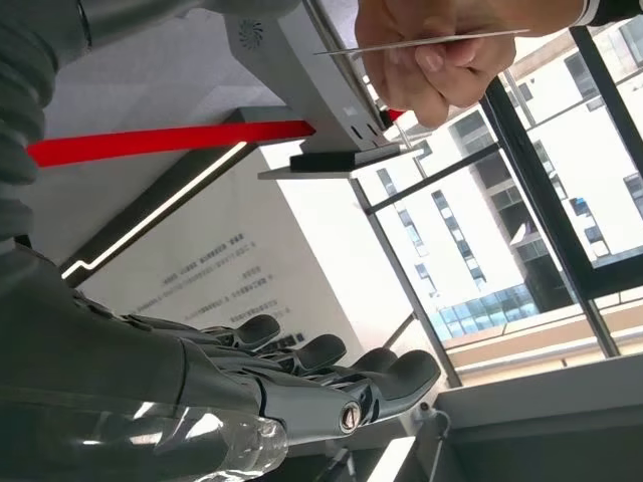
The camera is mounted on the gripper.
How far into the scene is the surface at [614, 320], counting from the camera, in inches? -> 130.7 in.
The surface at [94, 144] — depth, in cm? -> 78.5 cm.
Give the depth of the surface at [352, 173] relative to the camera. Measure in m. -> 1.106 m.
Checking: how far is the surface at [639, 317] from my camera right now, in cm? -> 323.6 cm.
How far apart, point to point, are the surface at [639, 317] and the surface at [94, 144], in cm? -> 382.1 cm.
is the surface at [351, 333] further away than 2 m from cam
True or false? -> True.
